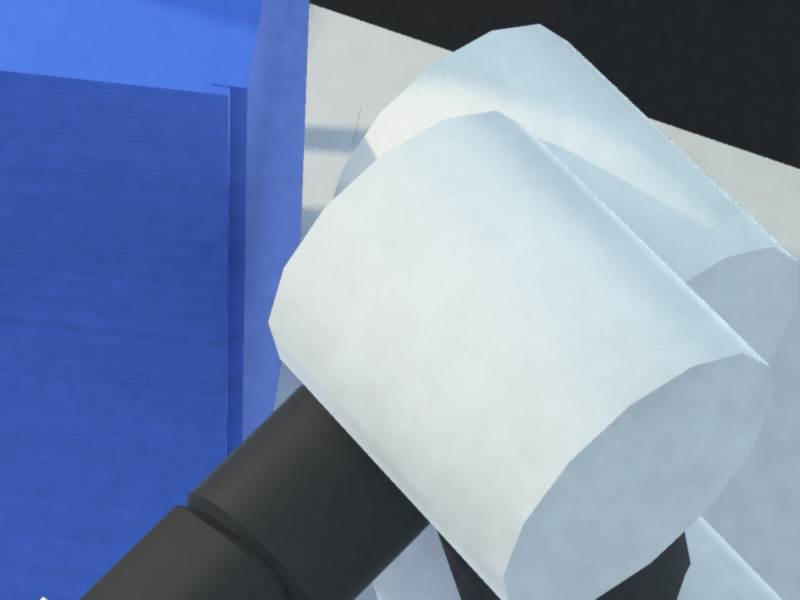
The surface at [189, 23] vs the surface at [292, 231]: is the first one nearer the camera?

Yes.

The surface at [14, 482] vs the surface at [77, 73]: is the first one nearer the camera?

No.

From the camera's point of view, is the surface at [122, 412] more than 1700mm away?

No.

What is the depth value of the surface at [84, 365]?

1171mm.

